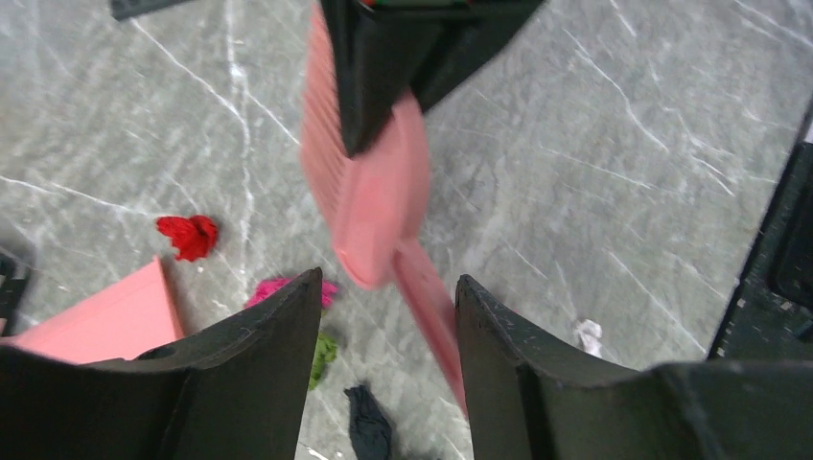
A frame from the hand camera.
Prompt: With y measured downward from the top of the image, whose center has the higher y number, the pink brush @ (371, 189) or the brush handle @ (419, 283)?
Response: the brush handle

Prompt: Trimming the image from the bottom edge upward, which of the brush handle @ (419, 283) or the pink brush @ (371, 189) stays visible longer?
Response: the pink brush

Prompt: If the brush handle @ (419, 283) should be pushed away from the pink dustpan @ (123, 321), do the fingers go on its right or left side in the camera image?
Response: left

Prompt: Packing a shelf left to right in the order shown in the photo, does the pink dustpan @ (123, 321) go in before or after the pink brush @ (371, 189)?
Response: before

